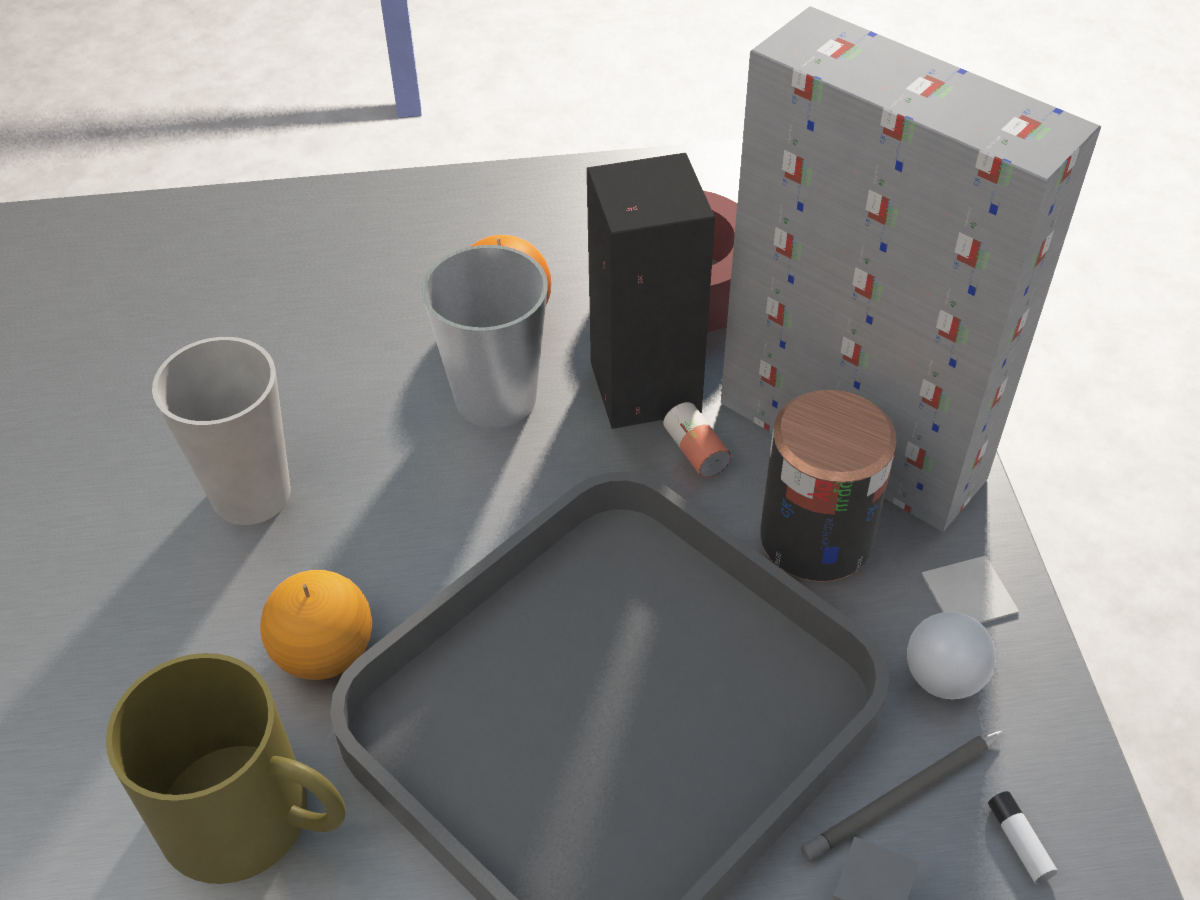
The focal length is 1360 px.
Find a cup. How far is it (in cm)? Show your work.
Location: (493, 354)
Edge pixels: (471, 422), (489, 245)
Size in the image = √((489 − 471)² + (422 − 245)²) = 178 px
Actual size ≈ 12.6 cm
Depth = focal length × actual size / size in the image = 1360 × 12.6 / 178 = 96.3 cm
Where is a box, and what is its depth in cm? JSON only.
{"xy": [648, 285], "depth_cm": 87.3}
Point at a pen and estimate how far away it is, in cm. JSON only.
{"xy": [896, 796], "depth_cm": 77.5}
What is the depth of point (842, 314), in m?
0.844
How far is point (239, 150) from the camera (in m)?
2.501
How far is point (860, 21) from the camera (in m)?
2.757
